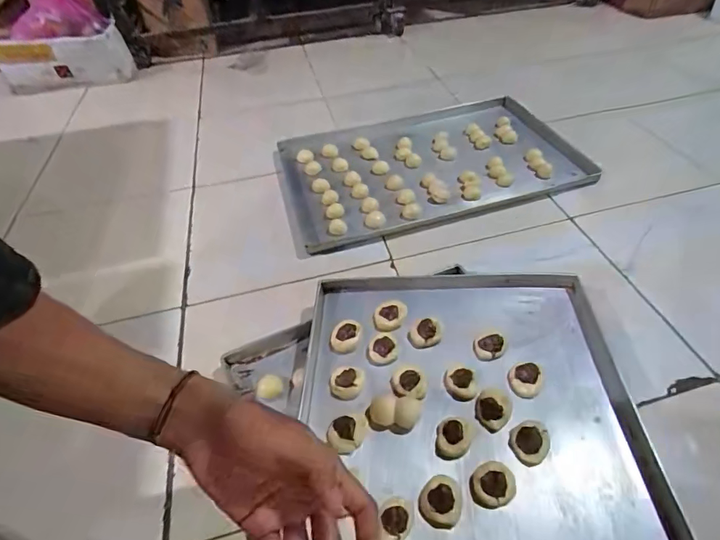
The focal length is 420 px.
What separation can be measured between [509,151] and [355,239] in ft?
1.698

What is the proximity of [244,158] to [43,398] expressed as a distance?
152.0cm

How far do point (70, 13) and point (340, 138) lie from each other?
45.04 inches

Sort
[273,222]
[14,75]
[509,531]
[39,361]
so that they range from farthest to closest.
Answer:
[14,75] > [273,222] > [509,531] > [39,361]

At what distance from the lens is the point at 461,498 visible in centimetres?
49.3

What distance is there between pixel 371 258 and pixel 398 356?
0.840 ft

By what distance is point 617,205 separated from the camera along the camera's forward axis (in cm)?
88.4

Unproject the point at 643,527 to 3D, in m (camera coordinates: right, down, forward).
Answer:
(0.323, 0.292, 0.452)

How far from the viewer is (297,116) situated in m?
1.488

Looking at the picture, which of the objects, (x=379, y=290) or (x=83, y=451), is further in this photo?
(x=379, y=290)

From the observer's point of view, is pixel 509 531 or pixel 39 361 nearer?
pixel 39 361

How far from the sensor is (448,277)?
71.6cm

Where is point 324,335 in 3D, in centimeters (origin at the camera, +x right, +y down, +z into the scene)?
(-5.5, 10.6, 67.9)

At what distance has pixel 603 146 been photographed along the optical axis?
49.44 inches

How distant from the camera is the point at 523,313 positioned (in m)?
0.668

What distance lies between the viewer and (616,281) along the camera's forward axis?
725 millimetres

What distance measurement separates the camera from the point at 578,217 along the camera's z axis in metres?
0.872

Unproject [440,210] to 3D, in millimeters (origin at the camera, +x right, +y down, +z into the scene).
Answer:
(180, -133, 911)

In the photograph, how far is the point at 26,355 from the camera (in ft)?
1.132

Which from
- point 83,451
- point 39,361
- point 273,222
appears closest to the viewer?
point 39,361

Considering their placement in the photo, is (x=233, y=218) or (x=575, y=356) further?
(x=233, y=218)

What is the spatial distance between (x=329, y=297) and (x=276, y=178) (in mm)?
475

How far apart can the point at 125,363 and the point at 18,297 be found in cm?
9.5
